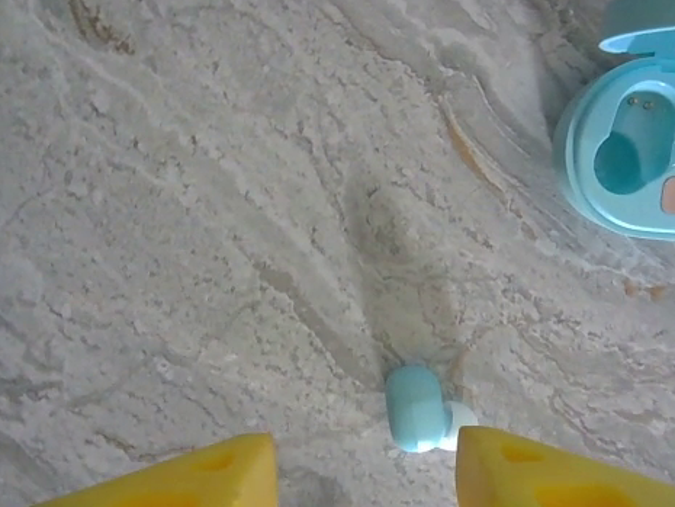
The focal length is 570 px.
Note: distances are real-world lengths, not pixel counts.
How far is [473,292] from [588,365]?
0.038 m

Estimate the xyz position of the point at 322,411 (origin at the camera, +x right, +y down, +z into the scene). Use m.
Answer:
(-0.004, 0.042, 0.150)

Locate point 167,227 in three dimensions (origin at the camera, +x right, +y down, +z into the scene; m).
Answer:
(-0.042, -0.006, 0.141)

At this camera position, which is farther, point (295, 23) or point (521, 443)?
point (295, 23)

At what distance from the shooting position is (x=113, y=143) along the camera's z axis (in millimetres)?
137

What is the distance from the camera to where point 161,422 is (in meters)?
0.150

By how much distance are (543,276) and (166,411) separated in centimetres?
10.4

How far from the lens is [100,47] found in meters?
0.134

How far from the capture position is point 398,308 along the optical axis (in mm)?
146

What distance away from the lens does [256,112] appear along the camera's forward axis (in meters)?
0.137

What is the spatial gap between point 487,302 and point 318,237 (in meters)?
0.047

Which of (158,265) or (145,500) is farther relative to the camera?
(158,265)

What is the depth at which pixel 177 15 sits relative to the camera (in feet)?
0.435

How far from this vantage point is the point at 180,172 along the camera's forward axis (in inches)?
5.47

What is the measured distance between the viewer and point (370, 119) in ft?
0.451

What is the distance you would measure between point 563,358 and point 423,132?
2.77 inches

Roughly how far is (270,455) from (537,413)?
0.091m

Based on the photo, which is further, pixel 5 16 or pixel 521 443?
pixel 5 16

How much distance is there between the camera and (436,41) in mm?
134

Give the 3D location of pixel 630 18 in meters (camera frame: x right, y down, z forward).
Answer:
(0.053, -0.042, 0.098)

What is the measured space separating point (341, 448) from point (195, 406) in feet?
0.132
